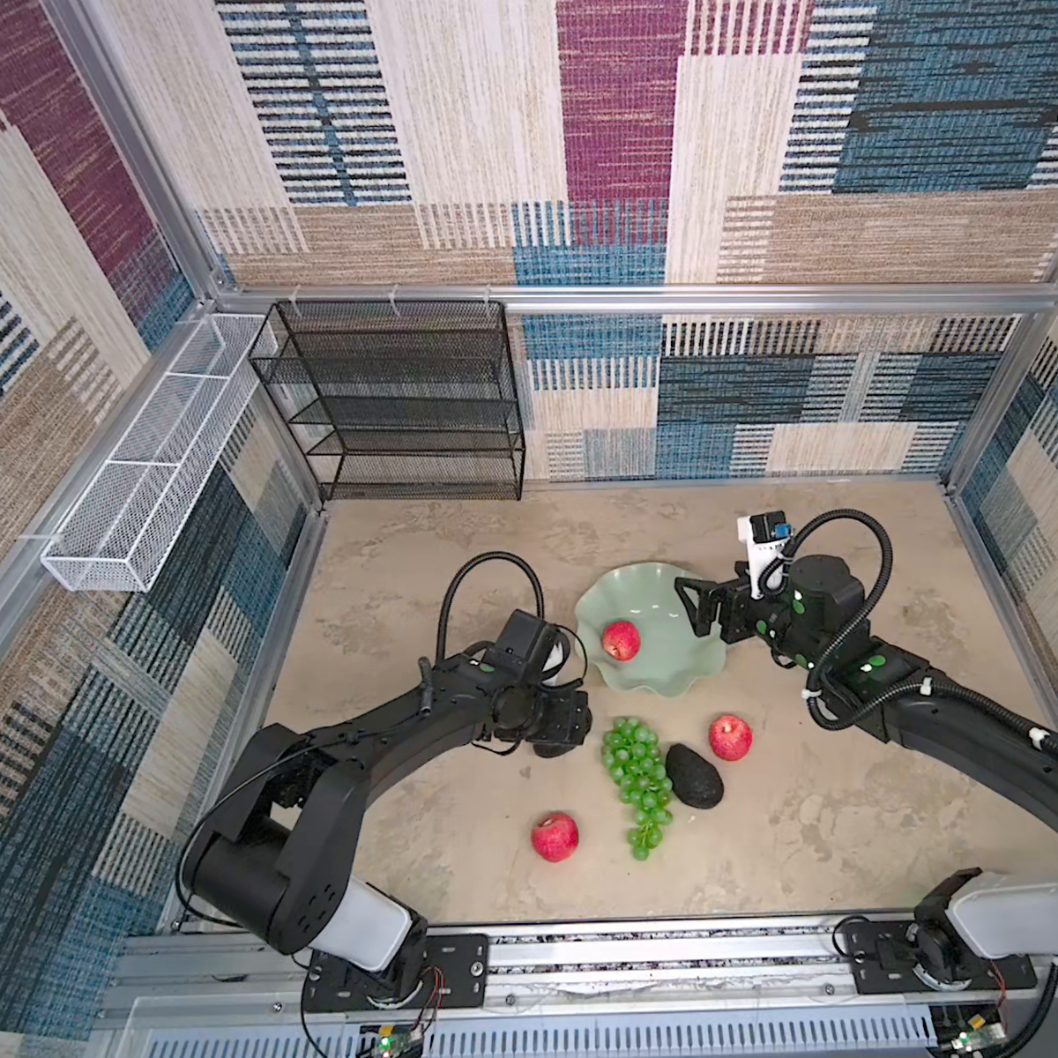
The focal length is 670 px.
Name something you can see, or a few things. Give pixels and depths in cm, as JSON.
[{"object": "green grape bunch", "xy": [633, 757], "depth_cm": 86.8}, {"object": "black wire shelf rack", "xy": [385, 399], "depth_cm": 112.5}]
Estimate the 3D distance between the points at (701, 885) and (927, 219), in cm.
91.3
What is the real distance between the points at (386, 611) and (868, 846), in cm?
76.9
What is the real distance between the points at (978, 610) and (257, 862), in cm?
102.6
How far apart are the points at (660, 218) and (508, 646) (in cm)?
59.9
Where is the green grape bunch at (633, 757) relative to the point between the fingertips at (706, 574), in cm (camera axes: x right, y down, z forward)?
-9.0, 23.9, 3.8
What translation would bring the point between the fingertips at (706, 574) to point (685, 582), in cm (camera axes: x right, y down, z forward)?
-3.2, 0.7, -5.1
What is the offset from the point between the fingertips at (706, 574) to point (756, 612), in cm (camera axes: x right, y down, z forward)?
4.0, 3.8, -10.0
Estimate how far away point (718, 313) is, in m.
1.025
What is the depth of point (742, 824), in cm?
85.2
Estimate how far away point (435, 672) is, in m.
0.639
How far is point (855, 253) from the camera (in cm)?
94.1
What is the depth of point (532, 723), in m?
0.777
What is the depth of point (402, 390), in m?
1.112
